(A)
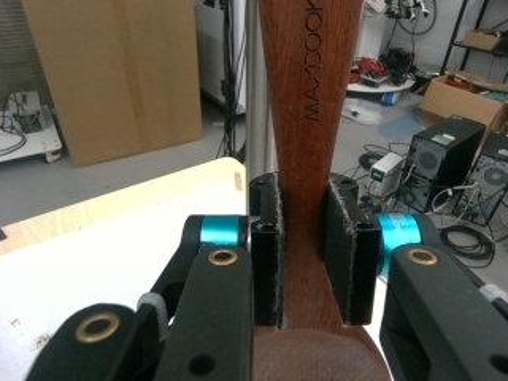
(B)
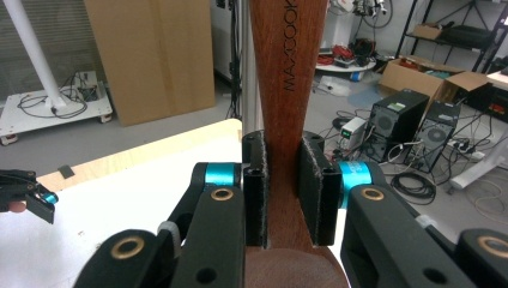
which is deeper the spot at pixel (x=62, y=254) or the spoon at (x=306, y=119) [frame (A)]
spot at pixel (x=62, y=254)
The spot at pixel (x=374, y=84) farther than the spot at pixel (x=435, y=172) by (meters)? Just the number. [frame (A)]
1.24
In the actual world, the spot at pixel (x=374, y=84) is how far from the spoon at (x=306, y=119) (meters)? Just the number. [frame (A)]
2.95
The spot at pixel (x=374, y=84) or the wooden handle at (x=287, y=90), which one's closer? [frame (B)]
wooden handle at (x=287, y=90)
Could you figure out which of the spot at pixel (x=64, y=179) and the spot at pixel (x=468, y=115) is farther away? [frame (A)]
spot at pixel (x=468, y=115)
